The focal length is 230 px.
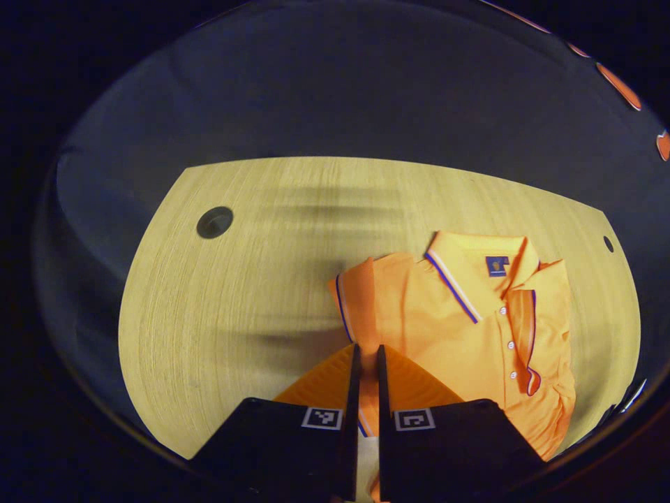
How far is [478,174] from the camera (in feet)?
1.045

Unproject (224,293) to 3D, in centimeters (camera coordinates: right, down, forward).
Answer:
(-12.0, 5.0, 21.5)

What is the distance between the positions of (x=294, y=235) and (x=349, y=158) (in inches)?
7.11

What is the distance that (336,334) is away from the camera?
0.193m

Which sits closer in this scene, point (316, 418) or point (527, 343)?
point (316, 418)

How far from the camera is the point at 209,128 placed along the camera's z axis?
0.256 meters

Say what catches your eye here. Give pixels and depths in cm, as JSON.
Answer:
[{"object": "sleeve", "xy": [353, 307], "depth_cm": 15.9}, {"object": "wooden table", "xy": [236, 293], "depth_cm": 21.6}]

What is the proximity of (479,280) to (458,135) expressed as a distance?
238 mm

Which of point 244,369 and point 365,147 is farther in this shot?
point 365,147

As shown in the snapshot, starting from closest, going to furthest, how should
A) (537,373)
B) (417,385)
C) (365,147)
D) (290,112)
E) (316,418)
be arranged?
(316,418), (417,385), (537,373), (290,112), (365,147)

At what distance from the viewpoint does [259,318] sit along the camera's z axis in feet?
0.662

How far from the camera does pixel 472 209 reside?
0.275 m

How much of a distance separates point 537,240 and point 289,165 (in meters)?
0.420

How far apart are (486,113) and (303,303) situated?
0.356m

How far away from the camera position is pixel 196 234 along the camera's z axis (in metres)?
0.258

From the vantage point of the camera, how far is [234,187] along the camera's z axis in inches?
11.88

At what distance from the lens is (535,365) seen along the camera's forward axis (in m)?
0.134

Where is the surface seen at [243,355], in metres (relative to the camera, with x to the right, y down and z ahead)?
(-0.092, 0.112, 0.181)
